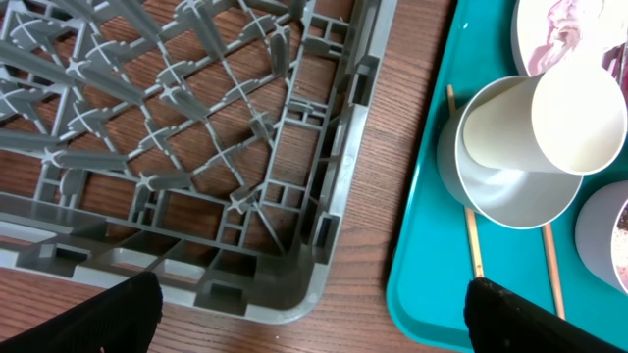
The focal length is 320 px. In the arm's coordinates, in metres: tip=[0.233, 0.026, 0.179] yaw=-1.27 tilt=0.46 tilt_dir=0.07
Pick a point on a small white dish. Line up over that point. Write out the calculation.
Small white dish: at (522, 199)
Going straight down, the gripper lands at: (290, 214)
Offset right in the image: about 0.205 m
Offset up in the image: about 0.014 m
Image right, in the arm's axes = (cos(yaw), sin(yaw)) = (cos(-1.27), sin(-1.27)) = (0.296, -0.955)
Image up, in the arm's axes = (-sin(yaw), cos(yaw)) = (0.955, 0.296)
Move = offset right * image right + offset up * image up = 0.205 * (0.296, -0.955) + 0.014 * (0.955, 0.296) = (0.074, -0.192) m
Target = tip + move = (0.233, 0.026) + (0.074, -0.192) = (0.307, -0.166) m
Length of the move = sqrt(0.074^2 + (-0.192)^2) = 0.206 m
Lined up before moving (within 0.02 m)? 0.206 >= 0.02, so no
